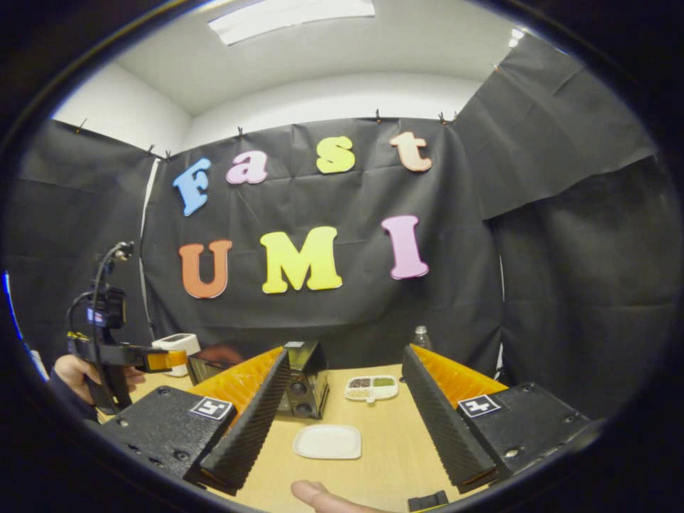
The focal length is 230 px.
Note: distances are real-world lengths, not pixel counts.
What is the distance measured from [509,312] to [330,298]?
81.6 cm

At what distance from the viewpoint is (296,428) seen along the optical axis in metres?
0.399

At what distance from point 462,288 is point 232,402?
100.4 centimetres

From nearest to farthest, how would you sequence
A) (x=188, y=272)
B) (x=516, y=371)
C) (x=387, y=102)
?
(x=516, y=371)
(x=188, y=272)
(x=387, y=102)

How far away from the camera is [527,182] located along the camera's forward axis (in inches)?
23.27

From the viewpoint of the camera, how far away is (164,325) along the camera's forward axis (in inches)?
36.19

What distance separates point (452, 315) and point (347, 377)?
1.735ft

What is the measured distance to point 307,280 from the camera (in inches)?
37.92

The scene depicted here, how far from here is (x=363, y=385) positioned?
2.003ft

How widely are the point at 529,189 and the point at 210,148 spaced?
1642 mm

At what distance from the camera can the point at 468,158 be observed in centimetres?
98.2

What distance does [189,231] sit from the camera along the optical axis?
3.290 feet

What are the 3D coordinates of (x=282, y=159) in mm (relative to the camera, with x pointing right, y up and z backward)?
(-312, 581, -1065)

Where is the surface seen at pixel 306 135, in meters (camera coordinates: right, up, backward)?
(-0.195, 0.766, -1.082)

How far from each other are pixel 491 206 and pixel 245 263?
1178mm

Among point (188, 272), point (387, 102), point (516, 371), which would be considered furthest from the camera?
point (387, 102)

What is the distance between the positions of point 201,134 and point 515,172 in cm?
232.2

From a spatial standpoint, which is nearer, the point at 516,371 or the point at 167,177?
the point at 516,371

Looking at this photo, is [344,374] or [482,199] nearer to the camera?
[344,374]

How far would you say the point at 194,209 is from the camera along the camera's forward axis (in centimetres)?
101.2

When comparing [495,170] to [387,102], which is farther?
[387,102]

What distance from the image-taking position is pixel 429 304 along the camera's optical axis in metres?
0.902

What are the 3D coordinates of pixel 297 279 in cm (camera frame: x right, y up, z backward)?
(-19.2, -11.3, -96.5)
